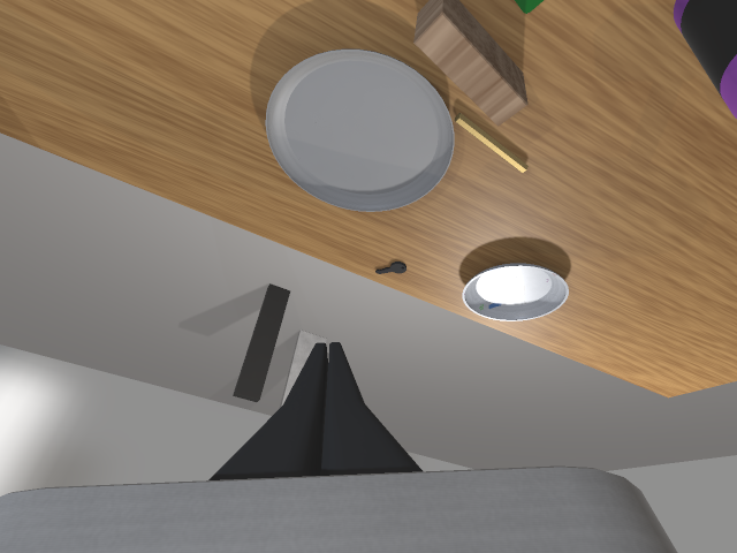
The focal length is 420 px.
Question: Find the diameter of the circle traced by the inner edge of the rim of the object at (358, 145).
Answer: Around 6.0 inches

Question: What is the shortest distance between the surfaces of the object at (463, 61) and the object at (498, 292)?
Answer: Around 7.4 inches

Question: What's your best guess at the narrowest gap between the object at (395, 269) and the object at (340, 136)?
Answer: Around 3.8 inches

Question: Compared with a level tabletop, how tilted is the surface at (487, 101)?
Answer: Around 0°

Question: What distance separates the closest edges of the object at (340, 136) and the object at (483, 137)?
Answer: Around 0.2 inches

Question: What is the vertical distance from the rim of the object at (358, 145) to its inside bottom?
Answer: Around 0.4 inches

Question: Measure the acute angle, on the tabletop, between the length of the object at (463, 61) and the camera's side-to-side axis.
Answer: Around 39°

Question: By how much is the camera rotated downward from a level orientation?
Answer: Around 35°

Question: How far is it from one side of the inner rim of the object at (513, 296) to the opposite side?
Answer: Around 4.3 inches

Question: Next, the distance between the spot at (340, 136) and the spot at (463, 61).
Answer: Around 5.0 inches

